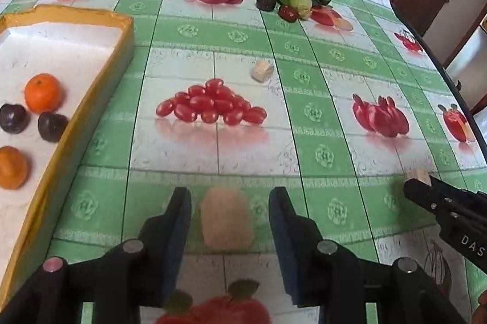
- What's the actual width across the pale chunk in mm? A rough figure will do. Leave out the unit.
= 38
- how far away is the yellow-rimmed white tray at (86,102) from the green-and-white fruit-print cloth at (322,67)
Measure in mm. A rough figure will do. Leave out the unit.
= 257
- How far away from the viewer does the yellow-rimmed white tray sit in mm? A rough figure will do. Leave out the unit.
= 166
- From the camera's point of view, which is nearer: the pale chunk or the green-and-white fruit-print cloth?
= pale chunk
